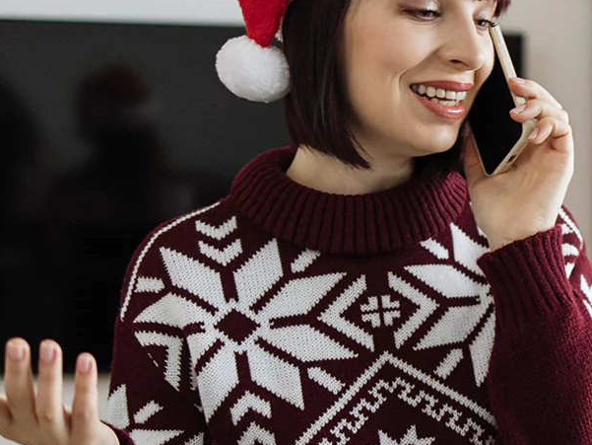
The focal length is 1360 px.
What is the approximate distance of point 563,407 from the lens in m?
1.14

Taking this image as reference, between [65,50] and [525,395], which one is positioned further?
[65,50]

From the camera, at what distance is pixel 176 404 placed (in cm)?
131

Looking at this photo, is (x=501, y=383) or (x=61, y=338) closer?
(x=501, y=383)

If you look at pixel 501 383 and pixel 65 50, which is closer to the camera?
pixel 501 383

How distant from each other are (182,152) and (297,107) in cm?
168

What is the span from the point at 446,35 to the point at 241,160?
5.87ft

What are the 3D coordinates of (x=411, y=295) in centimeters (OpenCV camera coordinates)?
(11, 7, 130)

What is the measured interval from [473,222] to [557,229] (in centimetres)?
12

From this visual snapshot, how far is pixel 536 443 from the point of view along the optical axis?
116 centimetres

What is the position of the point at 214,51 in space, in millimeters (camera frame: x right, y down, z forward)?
(-170, -361, 2966)

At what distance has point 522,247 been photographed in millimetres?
1159

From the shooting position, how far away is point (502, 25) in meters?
3.14

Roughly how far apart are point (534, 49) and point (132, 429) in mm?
2096

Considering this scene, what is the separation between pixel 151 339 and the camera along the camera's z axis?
4.29 feet

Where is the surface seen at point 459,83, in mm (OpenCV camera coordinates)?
(149, -127, 1245)

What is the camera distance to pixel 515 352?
1147 millimetres

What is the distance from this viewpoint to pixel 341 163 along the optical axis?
133 cm

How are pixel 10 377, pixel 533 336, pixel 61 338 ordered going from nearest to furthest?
pixel 10 377 → pixel 533 336 → pixel 61 338

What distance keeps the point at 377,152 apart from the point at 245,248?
157mm

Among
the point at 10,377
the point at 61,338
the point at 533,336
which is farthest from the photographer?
the point at 61,338

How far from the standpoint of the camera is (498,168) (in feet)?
4.16

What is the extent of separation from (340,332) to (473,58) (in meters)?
0.28
